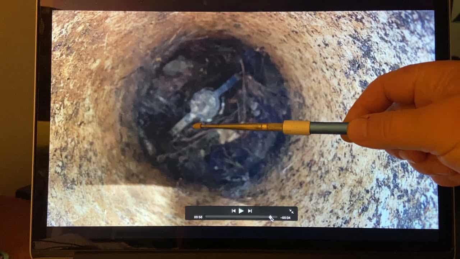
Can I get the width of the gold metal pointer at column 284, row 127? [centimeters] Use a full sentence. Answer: Measured across, the gold metal pointer at column 284, row 127 comes to 0.9 centimeters.
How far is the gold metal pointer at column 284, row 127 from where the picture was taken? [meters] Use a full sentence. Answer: Along the camera's viewing axis, the gold metal pointer at column 284, row 127 is 0.323 meters out.
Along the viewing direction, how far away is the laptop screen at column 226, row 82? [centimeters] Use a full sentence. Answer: The laptop screen at column 226, row 82 is at a depth of 37.5 centimeters.
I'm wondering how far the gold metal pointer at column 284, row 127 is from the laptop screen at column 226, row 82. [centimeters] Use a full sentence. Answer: The Euclidean distance from the laptop screen at column 226, row 82 to the gold metal pointer at column 284, row 127 measures 7.8 centimeters.
